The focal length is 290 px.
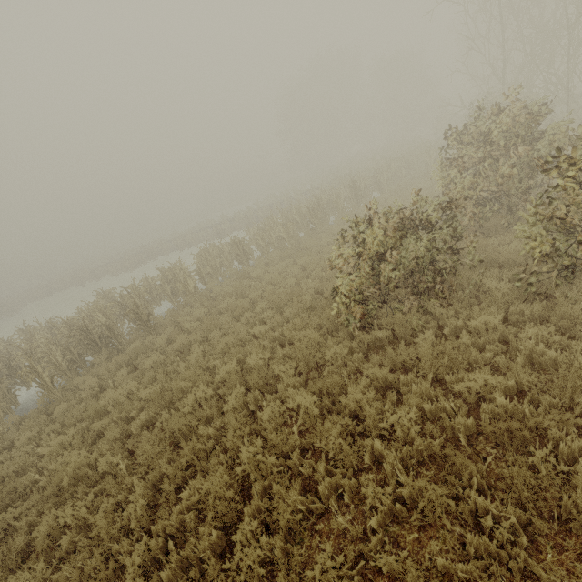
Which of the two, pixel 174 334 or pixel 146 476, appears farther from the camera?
pixel 174 334

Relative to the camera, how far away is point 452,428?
409 cm

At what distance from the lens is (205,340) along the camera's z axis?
9.70 meters

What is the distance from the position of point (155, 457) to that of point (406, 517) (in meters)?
4.37

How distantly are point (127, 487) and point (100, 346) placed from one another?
7.69 metres

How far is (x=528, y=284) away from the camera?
205 inches

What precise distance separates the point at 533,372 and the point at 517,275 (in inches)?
72.3

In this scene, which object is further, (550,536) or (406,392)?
(406,392)

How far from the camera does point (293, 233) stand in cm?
1611

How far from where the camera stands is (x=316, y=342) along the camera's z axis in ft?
21.9

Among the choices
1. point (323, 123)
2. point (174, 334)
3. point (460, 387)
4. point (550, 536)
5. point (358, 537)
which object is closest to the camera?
point (550, 536)

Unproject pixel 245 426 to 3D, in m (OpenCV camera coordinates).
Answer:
(-0.83, 2.49, 5.36)

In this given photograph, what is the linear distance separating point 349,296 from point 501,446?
138 inches

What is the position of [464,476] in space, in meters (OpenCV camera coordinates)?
(2.02, 2.16, 3.40)

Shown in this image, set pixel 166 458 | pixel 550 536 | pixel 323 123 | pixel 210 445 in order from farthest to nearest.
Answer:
pixel 323 123
pixel 166 458
pixel 210 445
pixel 550 536

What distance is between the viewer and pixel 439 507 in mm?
3209

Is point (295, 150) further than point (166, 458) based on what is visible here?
Yes

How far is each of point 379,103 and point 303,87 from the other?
1158 cm

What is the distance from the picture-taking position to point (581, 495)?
2.85 meters

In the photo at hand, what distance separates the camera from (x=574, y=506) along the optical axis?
2.94m
